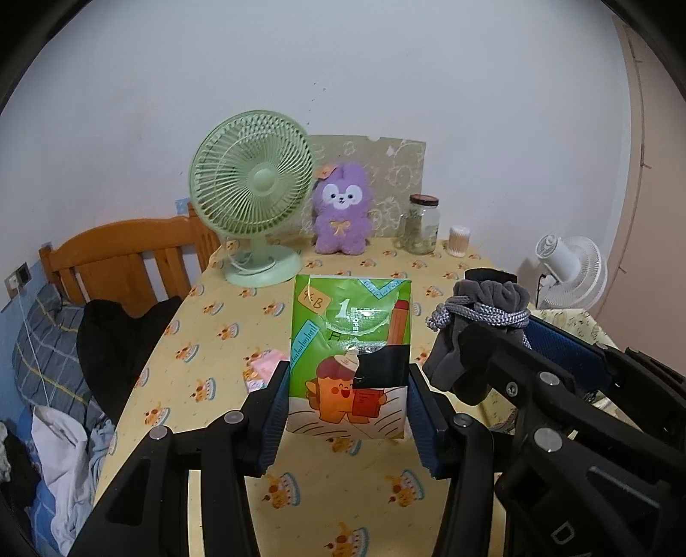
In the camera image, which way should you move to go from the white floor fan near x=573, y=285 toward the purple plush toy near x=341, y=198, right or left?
left
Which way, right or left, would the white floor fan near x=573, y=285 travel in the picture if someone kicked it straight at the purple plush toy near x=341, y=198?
left
